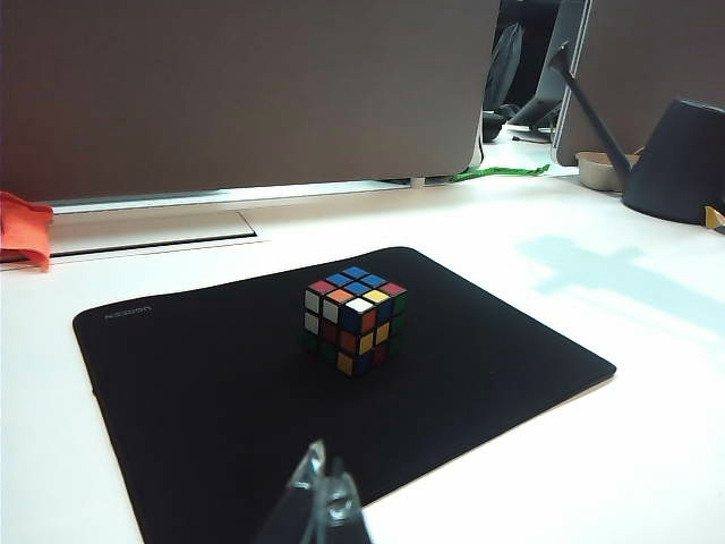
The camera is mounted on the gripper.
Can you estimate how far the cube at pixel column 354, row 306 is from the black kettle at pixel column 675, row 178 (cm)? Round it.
67
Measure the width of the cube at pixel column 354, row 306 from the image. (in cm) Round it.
8
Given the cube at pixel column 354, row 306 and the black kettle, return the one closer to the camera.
cube
